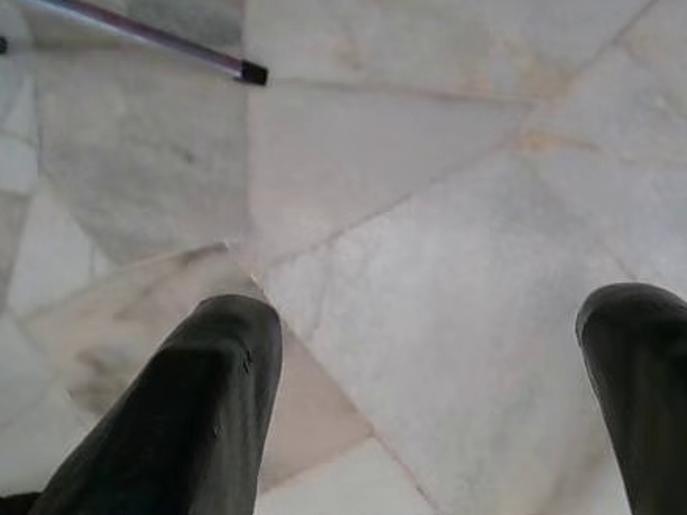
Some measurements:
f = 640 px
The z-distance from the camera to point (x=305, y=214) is 76.3 cm.
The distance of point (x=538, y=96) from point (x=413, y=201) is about 17.4 cm.
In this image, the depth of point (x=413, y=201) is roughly 71.5 cm.
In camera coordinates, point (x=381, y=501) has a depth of 71.9 cm.
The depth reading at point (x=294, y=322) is 76.4 cm.
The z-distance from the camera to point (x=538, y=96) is 67.2 cm.
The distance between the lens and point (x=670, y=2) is 63.1 cm.
